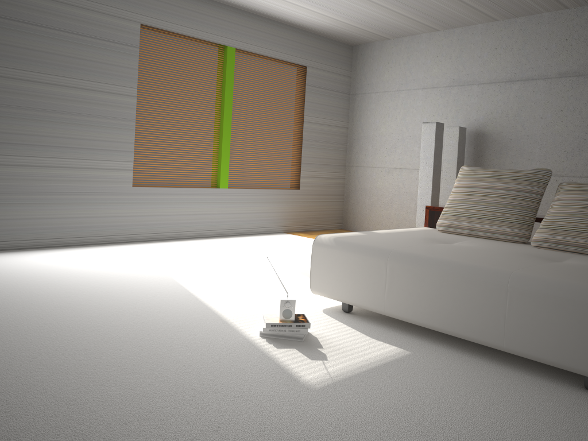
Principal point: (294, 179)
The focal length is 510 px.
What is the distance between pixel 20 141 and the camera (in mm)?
5170

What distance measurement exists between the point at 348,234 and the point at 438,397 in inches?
66.3

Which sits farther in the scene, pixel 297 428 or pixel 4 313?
pixel 4 313

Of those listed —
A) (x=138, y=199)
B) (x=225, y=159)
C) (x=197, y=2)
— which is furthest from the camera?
(x=225, y=159)

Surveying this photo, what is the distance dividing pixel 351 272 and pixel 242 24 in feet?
15.3

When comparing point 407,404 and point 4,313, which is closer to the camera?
point 407,404

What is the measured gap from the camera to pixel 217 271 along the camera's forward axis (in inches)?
185

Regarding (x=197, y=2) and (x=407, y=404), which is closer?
(x=407, y=404)

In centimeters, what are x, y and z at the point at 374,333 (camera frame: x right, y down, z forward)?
(50, 96, 317)

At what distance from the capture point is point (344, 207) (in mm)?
8710

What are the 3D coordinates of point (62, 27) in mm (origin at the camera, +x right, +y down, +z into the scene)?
(-2457, -1612, 5383)

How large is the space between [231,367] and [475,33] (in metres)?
6.15

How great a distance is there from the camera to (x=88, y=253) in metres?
5.23

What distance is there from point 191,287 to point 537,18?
5.47m

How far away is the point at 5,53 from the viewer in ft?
16.5

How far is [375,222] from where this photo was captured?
824 cm

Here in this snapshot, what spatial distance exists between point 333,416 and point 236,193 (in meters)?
5.19

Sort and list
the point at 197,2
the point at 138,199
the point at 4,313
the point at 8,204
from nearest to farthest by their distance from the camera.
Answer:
1. the point at 4,313
2. the point at 8,204
3. the point at 138,199
4. the point at 197,2

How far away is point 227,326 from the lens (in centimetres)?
314

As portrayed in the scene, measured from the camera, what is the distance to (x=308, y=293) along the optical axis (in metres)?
4.10

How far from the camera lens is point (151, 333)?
294 cm

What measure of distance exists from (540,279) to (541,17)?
4995mm

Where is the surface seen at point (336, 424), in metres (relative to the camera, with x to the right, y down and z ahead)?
(0.17, 0.97, 2.01)
